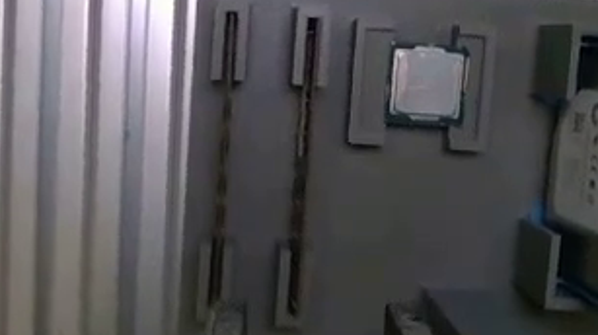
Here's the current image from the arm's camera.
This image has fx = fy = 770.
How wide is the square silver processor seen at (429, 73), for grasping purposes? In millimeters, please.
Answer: 34
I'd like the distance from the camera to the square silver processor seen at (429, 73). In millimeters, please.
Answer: 350
